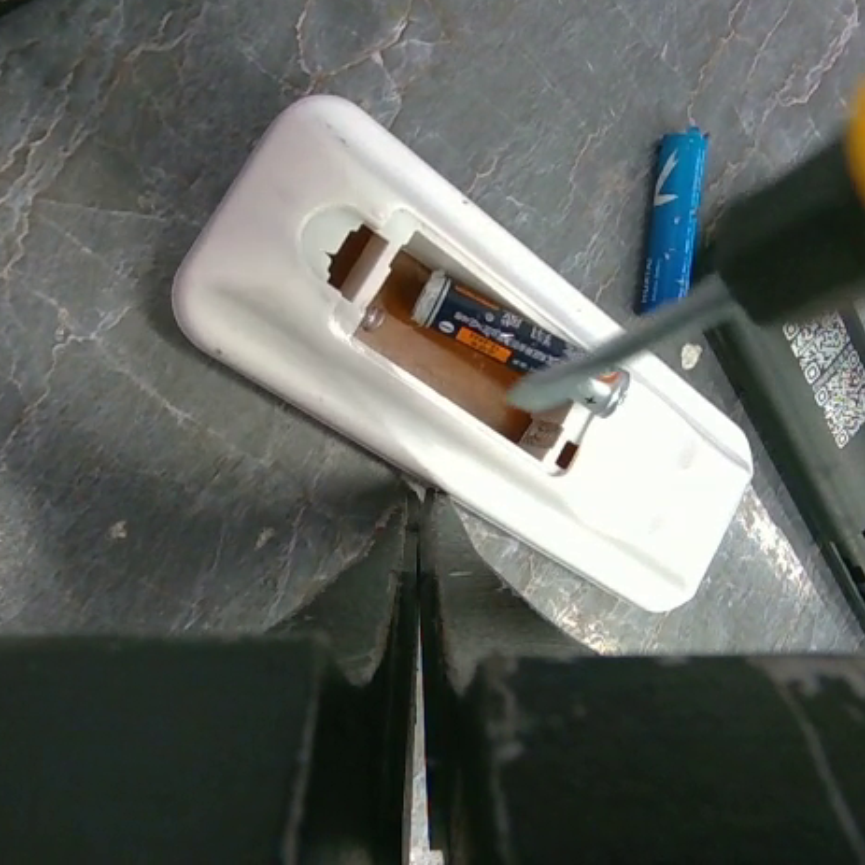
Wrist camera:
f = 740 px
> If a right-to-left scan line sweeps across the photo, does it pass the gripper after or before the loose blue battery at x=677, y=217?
after
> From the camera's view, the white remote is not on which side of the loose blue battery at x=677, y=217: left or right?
right
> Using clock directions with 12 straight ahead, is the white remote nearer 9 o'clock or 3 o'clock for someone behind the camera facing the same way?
9 o'clock
